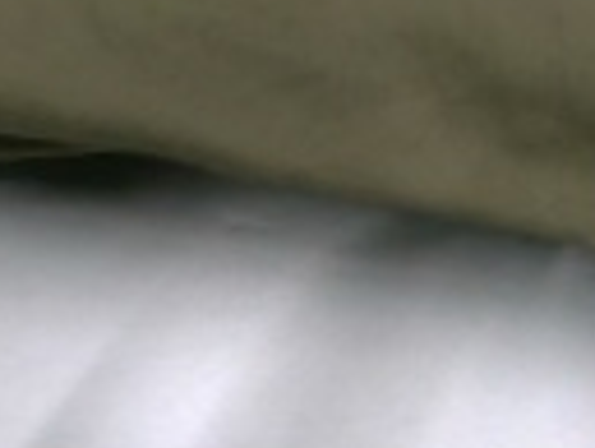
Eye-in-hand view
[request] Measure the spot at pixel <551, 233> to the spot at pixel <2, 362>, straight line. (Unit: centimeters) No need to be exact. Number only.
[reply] 9
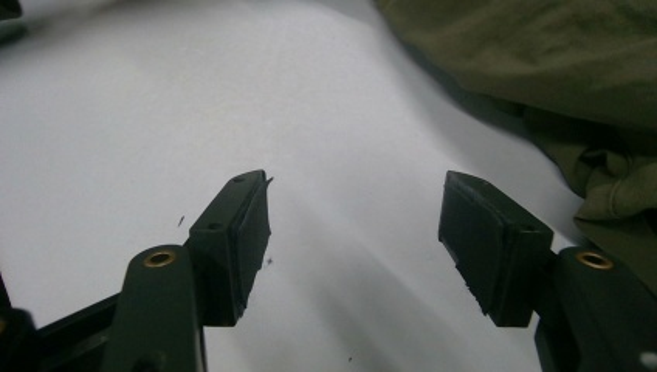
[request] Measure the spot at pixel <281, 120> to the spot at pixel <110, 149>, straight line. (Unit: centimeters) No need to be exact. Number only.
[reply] 9
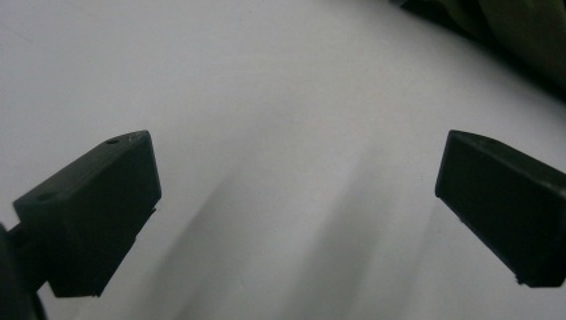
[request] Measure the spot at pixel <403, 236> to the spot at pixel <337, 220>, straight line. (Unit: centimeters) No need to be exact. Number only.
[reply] 3
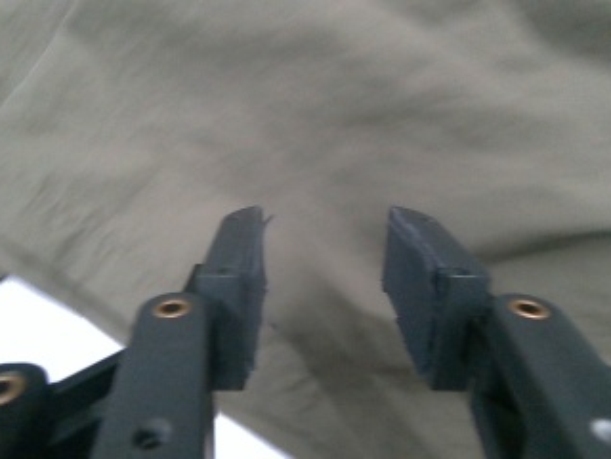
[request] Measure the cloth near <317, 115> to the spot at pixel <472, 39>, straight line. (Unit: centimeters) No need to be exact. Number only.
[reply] 8
